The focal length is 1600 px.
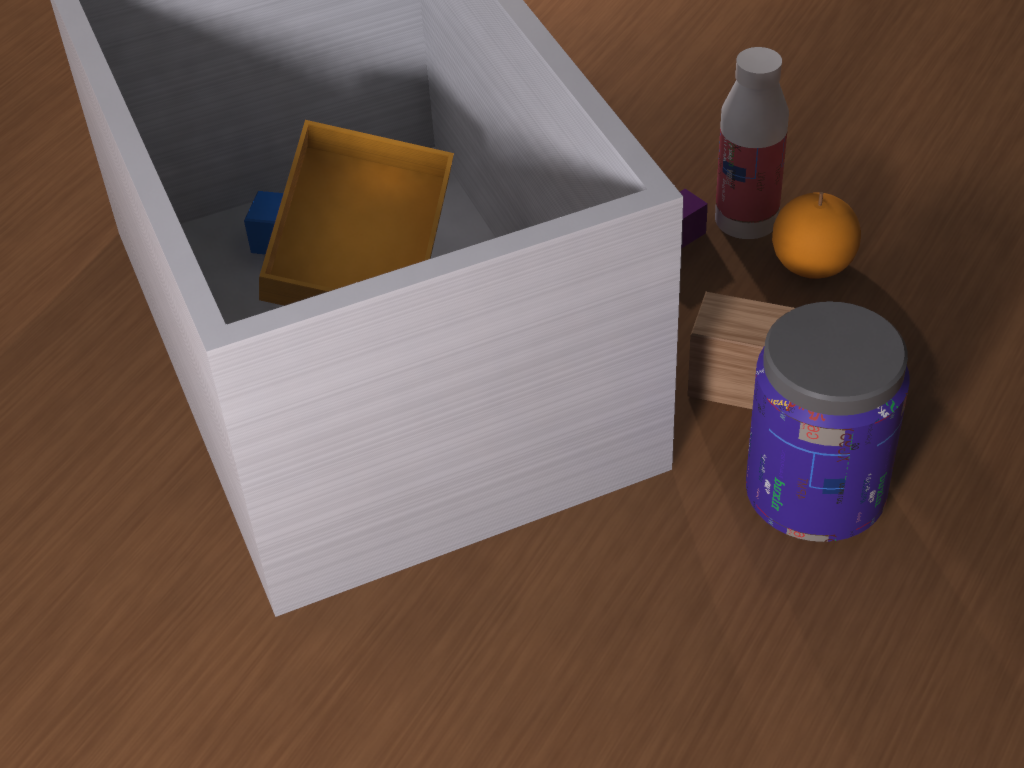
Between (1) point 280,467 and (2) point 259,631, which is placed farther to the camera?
(2) point 259,631

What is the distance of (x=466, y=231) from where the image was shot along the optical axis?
45.65 inches

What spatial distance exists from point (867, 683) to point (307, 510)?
324 millimetres

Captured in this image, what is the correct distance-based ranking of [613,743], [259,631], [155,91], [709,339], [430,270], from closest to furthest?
[430,270] → [613,743] → [259,631] → [709,339] → [155,91]

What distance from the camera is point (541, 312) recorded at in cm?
85.4

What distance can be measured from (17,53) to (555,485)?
2.229 feet

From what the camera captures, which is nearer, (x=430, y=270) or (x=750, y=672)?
(x=430, y=270)

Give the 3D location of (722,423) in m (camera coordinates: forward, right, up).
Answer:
(1.023, 0.135, -0.025)

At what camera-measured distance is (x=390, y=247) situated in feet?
3.339

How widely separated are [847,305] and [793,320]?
34mm

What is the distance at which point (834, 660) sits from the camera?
897 millimetres

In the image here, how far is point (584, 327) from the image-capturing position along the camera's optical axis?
87.7cm

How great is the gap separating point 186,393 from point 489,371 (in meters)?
0.264

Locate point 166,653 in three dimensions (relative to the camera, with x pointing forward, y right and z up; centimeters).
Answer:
(92.1, -19.9, -15.5)

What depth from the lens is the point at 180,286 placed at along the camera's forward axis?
809 mm

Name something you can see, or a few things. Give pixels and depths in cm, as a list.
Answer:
- tray (352,212): 102.6 cm

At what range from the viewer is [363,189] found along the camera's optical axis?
103.6 cm

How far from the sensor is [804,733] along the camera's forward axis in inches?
34.08
